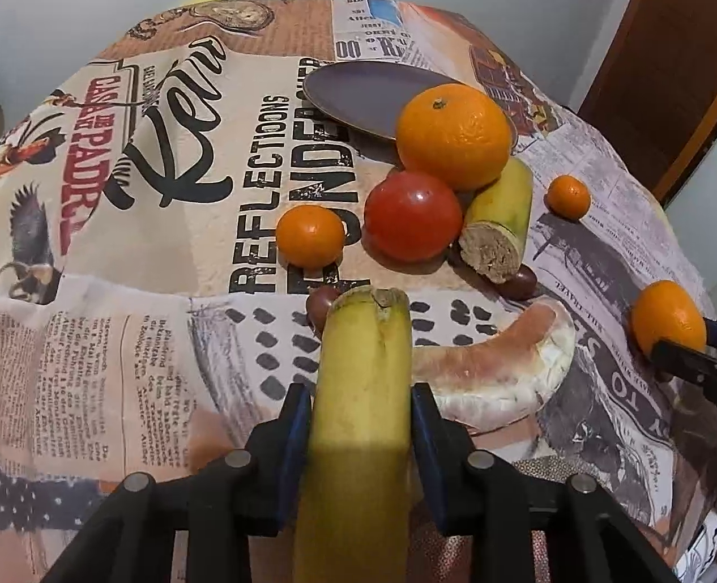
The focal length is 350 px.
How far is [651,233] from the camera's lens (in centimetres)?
25.6

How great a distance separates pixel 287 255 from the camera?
162 millimetres

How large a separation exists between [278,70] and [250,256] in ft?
0.865

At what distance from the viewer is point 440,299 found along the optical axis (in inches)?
6.68

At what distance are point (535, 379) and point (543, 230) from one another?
0.452 feet

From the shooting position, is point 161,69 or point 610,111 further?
point 610,111

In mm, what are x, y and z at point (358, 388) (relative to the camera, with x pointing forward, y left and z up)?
(101, 0, -29)

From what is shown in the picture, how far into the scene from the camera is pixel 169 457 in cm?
10.4

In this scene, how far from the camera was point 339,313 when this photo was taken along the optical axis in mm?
118

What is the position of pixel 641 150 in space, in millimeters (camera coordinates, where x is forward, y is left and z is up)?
(1350, -1586, 812)

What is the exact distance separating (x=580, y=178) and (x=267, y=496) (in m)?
0.351

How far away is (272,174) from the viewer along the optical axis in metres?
0.207

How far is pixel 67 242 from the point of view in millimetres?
163

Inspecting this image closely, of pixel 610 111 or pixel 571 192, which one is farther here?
pixel 610 111

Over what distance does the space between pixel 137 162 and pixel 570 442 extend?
28.5cm

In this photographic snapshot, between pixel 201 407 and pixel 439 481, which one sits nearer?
pixel 439 481

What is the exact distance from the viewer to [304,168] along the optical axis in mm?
215

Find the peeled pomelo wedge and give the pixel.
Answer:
[496, 365]
